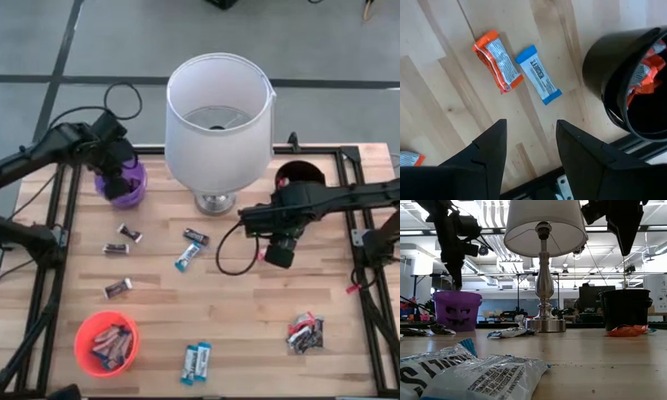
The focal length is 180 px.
[request] Where is the orange-wrapped bar at pixel (x=498, y=60) left-right relative to the gripper fingers, and how far, in centimetres? Positive means right.
[reply] -3.9
[request] how far do I still have to push forward to be even with the orange-wrapped bar at pixel (x=498, y=60)
I need it in centimetres.
[reply] 15.4
[request] The orange-wrapped bar at pixel (x=498, y=60): how far above or below the gripper axis, as the wrist camera sees it, in centimetres? Count down as positive.
[reply] -1.8
